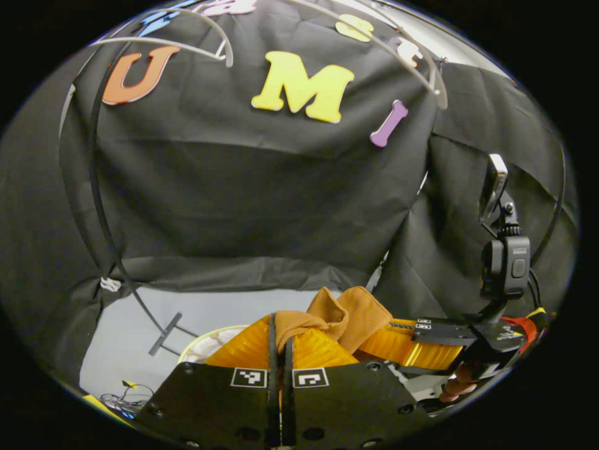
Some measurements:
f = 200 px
I want the depth gap: how far behind pixel (x=412, y=160) is pixel (x=345, y=250) (centimetres)? Leave out the unit. Answer: 25.3
Judging by depth only, is pixel (x=212, y=219) nearer to the viewer than pixel (x=296, y=304)? (Y/N) Answer: Y
How much distance lies between pixel (x=280, y=169) and pixel (x=412, y=160), point to point (centimetres)? Leave out the unit. Answer: 54.5
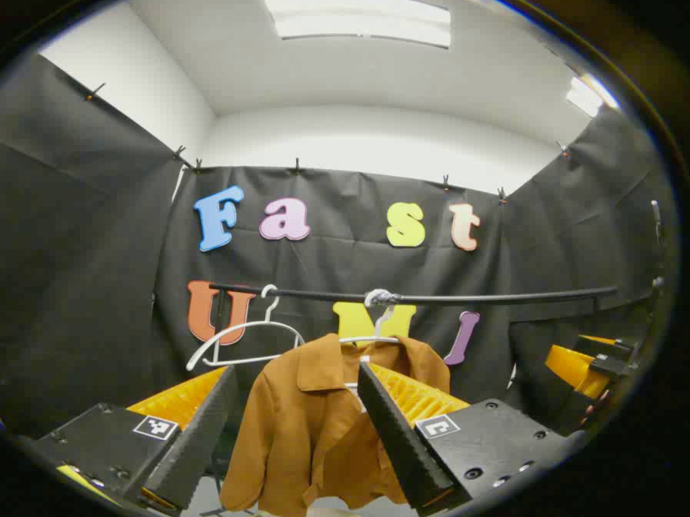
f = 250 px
I want the depth gap: how far behind the black rail at (x=463, y=299) is pixel (x=414, y=326) (centimetres)? Leave out the unit. Answer: 53.6
Judging by depth only, is the brown shirt at (x=301, y=432) nearer to the viewer than pixel (x=462, y=262)? (Y/N) Answer: Y
How much distance lies between the brown shirt at (x=301, y=432) and pixel (x=462, y=262), point to point (centimetres)? Leave out the unit. Answer: 87.7
